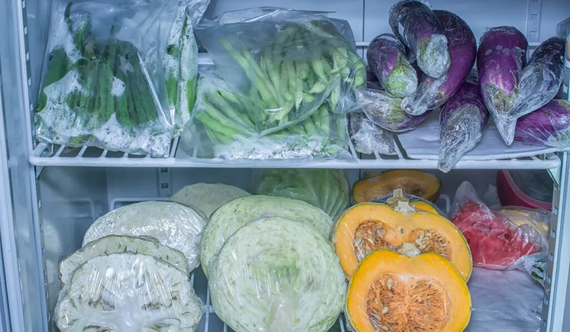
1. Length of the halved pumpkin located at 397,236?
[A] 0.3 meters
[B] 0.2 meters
[B] 0.2 meters
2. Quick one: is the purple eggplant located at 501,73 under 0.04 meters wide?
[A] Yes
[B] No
[B] No
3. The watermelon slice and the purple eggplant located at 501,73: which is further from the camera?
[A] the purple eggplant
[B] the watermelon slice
[B] the watermelon slice
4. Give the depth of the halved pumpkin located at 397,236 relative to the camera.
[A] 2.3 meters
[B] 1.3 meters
[B] 1.3 meters
